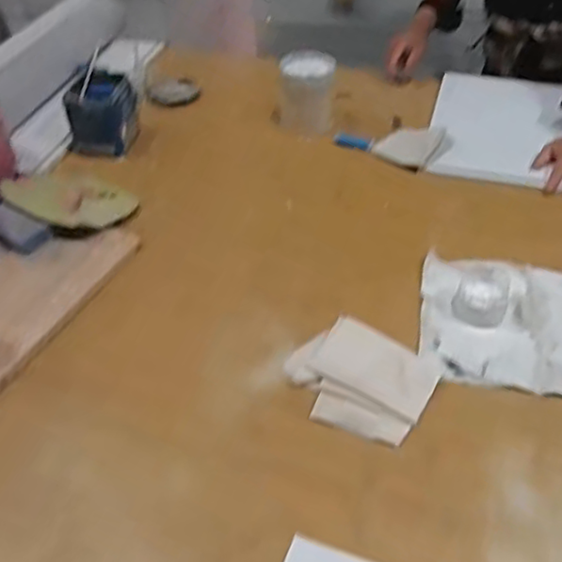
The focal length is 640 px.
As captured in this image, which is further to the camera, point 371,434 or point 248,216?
point 248,216

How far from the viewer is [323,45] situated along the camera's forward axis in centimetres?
170.1

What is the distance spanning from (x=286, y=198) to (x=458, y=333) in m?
0.361

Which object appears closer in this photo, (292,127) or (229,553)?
(229,553)

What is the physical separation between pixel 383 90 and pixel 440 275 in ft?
1.772

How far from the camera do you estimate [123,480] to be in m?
0.678

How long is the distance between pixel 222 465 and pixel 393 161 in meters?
0.598

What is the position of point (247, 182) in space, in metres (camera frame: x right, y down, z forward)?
(-0.055, -0.164, 1.050)

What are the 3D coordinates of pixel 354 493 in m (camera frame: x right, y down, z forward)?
(0.073, 0.207, 0.654)

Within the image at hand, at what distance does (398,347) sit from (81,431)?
365mm

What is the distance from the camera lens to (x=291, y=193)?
1.015m

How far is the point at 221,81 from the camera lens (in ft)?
4.338

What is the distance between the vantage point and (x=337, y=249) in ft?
2.969

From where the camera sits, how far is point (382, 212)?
970 millimetres

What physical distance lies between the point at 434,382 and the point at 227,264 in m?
0.325

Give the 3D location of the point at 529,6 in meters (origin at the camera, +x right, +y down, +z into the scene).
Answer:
(0.478, -0.527, 1.157)

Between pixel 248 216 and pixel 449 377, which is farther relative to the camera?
pixel 248 216

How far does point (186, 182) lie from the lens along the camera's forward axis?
3.470 feet

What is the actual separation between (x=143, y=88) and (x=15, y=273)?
0.538 metres

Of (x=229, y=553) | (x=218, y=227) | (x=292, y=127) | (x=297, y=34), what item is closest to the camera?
(x=229, y=553)

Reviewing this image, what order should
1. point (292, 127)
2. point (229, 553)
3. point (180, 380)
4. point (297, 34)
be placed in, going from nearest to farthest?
point (229, 553)
point (180, 380)
point (292, 127)
point (297, 34)

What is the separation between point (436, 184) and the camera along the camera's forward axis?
1.013 m

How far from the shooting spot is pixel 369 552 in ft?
1.994
